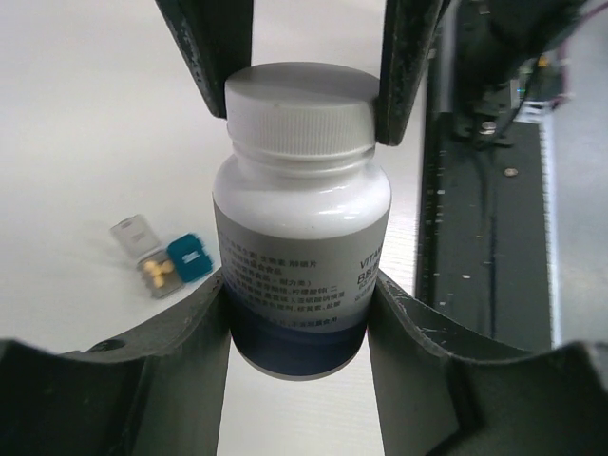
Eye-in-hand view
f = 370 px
Input: open gripper how much for the white pill bottle seen at (x=302, y=218)? Round it.
Output: approx. 2 inches
Input: whats closer to the camera the white pill bottle seen at (x=302, y=218) or the containers seen at (x=169, y=258)
Output: the white pill bottle
Input: In the real world, how long is the white pill bottle seen at (x=302, y=218)? Round it.
Output: approx. 4 inches
